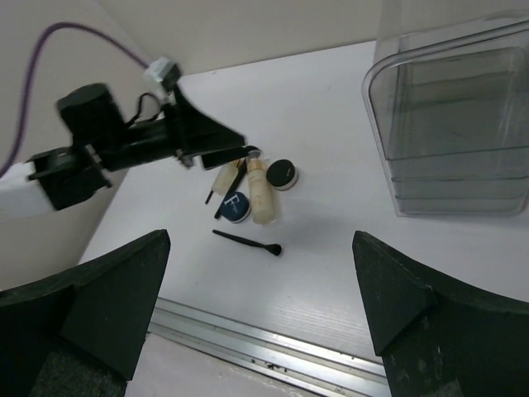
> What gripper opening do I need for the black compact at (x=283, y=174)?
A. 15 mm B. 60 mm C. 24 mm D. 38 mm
B. 60 mm
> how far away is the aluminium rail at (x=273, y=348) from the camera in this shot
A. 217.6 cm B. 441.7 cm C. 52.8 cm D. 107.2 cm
C. 52.8 cm
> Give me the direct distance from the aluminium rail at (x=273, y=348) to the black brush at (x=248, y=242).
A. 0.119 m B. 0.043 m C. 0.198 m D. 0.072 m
C. 0.198 m
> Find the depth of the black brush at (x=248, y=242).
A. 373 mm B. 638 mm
B. 638 mm
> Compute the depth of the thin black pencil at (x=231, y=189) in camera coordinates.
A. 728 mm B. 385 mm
A. 728 mm
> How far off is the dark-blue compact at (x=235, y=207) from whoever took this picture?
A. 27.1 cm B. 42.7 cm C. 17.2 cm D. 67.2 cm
D. 67.2 cm
